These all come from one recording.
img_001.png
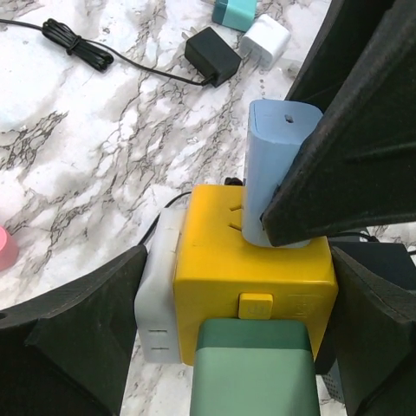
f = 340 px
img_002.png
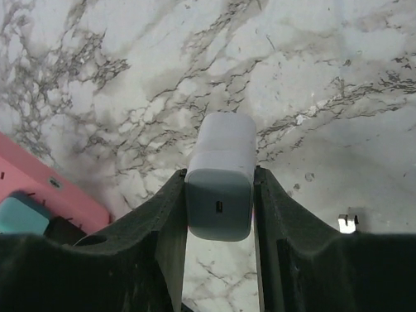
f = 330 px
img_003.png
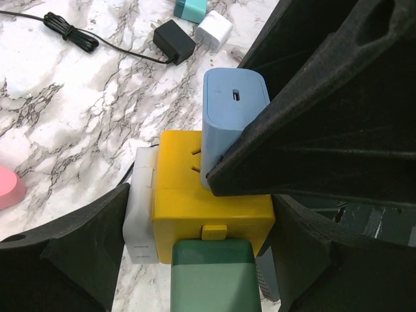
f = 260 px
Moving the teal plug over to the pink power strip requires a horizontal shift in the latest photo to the left.
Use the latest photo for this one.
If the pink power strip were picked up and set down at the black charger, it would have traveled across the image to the right.
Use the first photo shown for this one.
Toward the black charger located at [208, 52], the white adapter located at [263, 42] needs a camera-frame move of 5.7 cm left, 2.1 cm down and 2.2 cm back.
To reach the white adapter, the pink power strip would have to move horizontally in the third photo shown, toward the right.
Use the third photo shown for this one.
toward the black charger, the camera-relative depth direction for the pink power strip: farther
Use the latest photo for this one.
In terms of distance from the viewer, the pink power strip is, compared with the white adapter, closer.
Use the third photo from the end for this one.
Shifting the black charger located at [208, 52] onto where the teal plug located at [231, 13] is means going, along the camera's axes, 2.2 cm right, 5.6 cm up and 2.7 cm forward.
